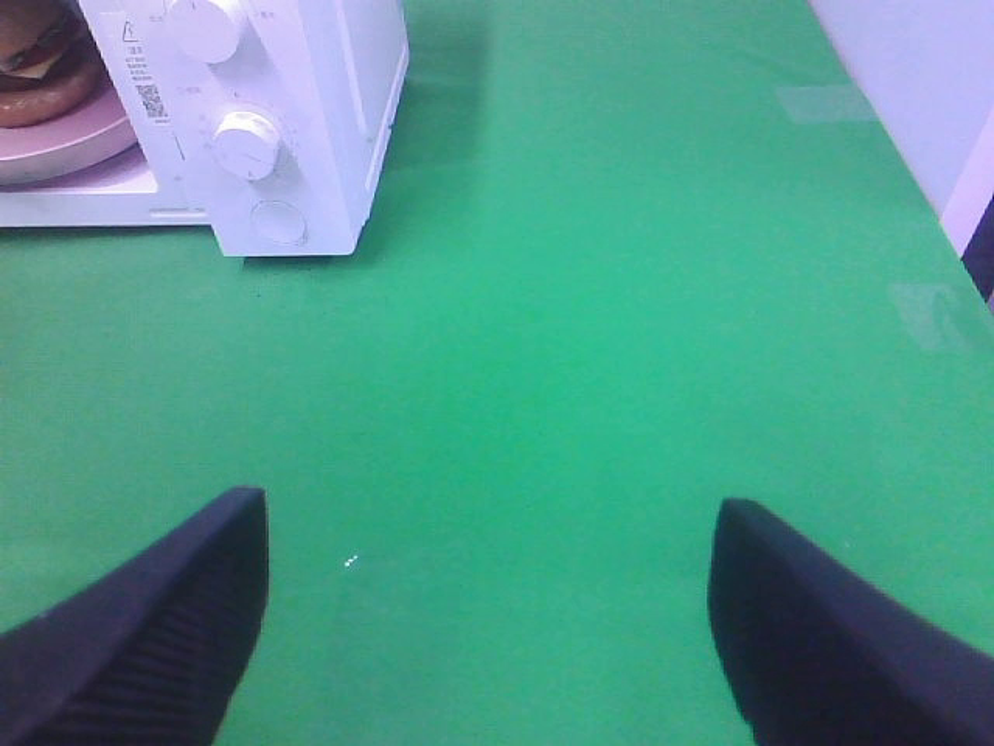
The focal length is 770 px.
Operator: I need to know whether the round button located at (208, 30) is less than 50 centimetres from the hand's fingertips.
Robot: yes
